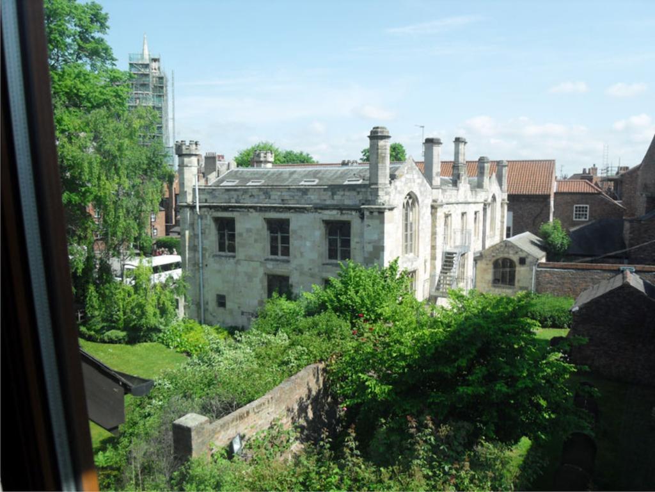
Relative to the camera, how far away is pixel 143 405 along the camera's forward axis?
9.67 meters

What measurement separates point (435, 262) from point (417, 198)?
377 centimetres

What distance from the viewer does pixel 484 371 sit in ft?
28.2

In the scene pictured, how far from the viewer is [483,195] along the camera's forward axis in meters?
29.9

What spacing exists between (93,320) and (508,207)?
1142 inches

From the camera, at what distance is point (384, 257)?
58.1 ft

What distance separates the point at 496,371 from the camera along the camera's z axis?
8.85 m

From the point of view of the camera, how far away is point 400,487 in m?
7.03

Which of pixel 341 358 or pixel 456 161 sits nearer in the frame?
pixel 341 358

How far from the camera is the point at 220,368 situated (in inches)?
401

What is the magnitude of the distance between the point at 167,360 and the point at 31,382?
17.3 m

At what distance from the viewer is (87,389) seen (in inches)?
192

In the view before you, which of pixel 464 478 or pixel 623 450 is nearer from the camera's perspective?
pixel 464 478

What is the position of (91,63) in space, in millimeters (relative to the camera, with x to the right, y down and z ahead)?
(-9081, -6992, 20281)

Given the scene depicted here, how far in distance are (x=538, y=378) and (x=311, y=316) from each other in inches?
261

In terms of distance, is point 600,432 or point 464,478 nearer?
point 464,478

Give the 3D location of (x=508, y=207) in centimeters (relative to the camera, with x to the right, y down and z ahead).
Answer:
(1301, -279, 3800)

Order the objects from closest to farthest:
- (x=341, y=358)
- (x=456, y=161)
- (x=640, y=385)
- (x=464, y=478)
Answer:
1. (x=464, y=478)
2. (x=341, y=358)
3. (x=640, y=385)
4. (x=456, y=161)

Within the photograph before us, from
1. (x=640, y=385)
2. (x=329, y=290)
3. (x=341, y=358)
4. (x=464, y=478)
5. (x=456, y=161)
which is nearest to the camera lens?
(x=464, y=478)

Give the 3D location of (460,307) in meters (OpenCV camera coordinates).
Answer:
(2.66, 1.23, 10.52)

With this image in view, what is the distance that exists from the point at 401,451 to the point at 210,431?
9.70 feet

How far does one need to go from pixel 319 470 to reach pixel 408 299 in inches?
238

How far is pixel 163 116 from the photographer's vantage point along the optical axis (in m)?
57.1
